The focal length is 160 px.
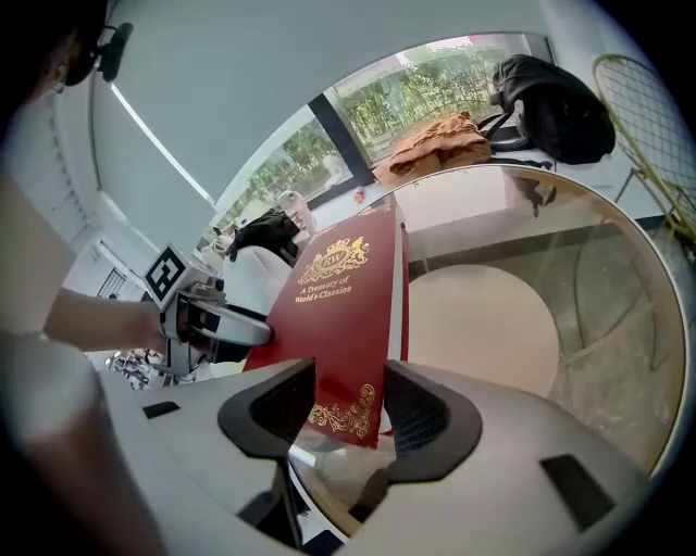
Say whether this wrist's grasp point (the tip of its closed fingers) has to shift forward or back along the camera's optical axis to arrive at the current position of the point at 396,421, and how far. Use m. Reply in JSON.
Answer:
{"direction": "back", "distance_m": 0.024}

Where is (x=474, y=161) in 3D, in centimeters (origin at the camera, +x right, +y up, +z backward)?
(33.5, 31.6, -31.2)

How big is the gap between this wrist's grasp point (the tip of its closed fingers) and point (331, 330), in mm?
29

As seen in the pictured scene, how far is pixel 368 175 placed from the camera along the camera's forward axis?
625mm

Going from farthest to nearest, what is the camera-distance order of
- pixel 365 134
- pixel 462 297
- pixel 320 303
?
pixel 365 134 > pixel 462 297 > pixel 320 303

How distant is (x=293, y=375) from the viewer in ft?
0.274

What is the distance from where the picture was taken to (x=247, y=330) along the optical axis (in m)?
0.165

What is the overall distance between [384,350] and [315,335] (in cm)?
6.0

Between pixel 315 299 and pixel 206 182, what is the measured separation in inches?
43.65

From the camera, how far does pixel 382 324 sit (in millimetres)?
117

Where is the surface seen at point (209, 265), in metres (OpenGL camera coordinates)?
(-0.949, 0.105, -0.935)

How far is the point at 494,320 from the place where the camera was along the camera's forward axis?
0.971ft

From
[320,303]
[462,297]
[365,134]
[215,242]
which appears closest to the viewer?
[320,303]

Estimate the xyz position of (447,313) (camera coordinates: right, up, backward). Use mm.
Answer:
(252, -82, -375)

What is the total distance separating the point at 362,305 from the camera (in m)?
0.131

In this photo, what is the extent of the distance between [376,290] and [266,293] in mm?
428

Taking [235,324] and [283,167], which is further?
[283,167]

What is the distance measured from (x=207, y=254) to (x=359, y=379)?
123.0 centimetres

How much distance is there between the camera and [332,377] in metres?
0.114

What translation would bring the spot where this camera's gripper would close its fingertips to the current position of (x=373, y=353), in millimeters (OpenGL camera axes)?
(25, 2, -3)

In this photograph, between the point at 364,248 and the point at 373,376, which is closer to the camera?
the point at 373,376

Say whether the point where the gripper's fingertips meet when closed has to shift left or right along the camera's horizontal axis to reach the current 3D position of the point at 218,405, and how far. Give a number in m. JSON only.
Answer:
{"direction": "left", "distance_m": 0.044}

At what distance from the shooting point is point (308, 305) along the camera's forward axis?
6.16 inches

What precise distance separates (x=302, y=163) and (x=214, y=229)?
695 mm

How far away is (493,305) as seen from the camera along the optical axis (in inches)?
12.31

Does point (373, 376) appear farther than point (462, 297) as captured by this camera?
No

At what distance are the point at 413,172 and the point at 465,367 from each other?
0.526 meters
